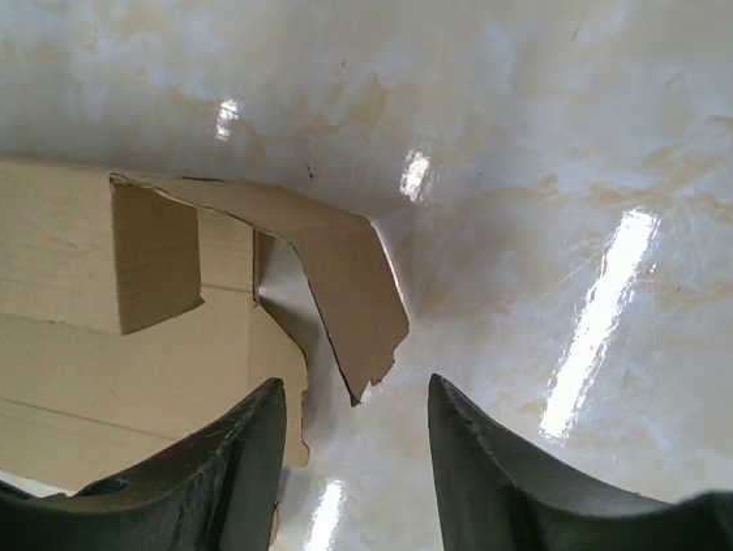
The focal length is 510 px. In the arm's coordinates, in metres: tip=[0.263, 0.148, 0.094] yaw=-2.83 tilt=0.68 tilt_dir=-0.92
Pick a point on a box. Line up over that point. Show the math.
Box: at (114, 332)
Where the gripper would land: (375, 364)
Gap right in the picture ≈ -0.076 m
Gap up in the picture ≈ 0.013 m
Picture right, in the arm's axes = (cos(yaw), sin(yaw)) = (cos(-2.83), sin(-2.83)) = (-0.952, -0.307)
Picture up, in the arm's axes = (-sin(yaw), cos(yaw)) = (0.307, -0.952)
Move = gap right × picture right + gap up × picture up = -0.076 × (-0.952, -0.307) + 0.013 × (0.307, -0.952) = (0.076, 0.011) m
Target = tip + move = (0.263, 0.148) + (0.076, 0.011) = (0.339, 0.159) m
Length of the move = √(0.076² + 0.011²) = 0.077 m
Lined up before the move (within 0.02 m)? 0.077 ≥ 0.02, so no
